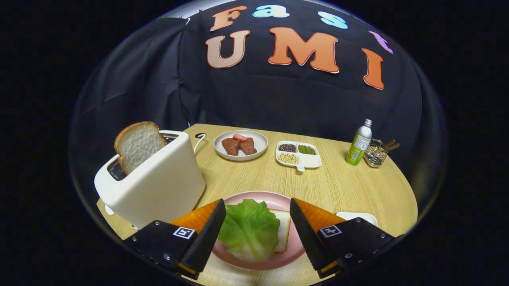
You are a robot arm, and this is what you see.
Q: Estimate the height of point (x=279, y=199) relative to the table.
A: Its height is 2.6 centimetres.
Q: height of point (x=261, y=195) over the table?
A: It's 2.9 centimetres up.
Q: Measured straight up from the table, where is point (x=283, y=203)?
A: It's 2.0 centimetres up.
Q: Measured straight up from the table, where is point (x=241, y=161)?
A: It's 0.0 centimetres up.
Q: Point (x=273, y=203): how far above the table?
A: Its height is 1.5 centimetres.
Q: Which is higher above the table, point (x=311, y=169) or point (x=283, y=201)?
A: It's point (x=283, y=201).
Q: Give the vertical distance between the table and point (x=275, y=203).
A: It's 1.5 centimetres up.
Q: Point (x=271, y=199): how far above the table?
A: It's 2.2 centimetres up.
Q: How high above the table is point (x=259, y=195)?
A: Its height is 2.9 centimetres.
